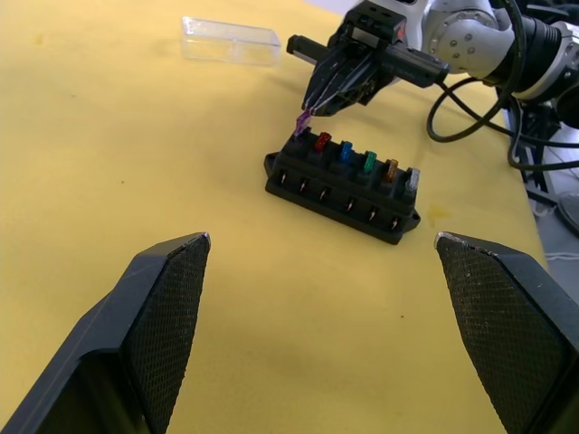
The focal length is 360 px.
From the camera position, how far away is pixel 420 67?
24.2cm

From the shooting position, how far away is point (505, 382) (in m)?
0.071

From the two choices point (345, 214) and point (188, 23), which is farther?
point (188, 23)

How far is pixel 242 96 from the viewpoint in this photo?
322 mm

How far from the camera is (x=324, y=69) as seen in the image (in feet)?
0.801

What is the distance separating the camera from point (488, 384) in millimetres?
77

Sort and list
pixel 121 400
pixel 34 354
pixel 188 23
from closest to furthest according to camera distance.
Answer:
1. pixel 121 400
2. pixel 34 354
3. pixel 188 23

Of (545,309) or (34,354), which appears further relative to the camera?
(34,354)

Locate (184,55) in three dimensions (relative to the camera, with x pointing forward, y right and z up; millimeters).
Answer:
(349, -102, 158)

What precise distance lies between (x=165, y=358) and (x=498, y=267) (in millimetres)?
71

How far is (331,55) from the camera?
0.824 feet

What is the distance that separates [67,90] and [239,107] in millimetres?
136

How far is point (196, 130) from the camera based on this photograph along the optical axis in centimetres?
27.8

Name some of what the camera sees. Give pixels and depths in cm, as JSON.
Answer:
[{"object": "fuse box", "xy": [343, 183], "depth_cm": 22.5}]

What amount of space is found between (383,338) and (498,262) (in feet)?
0.416

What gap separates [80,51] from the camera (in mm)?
323

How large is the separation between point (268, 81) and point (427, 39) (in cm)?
14.9

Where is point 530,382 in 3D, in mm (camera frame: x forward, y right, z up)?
(64, 45, -31)
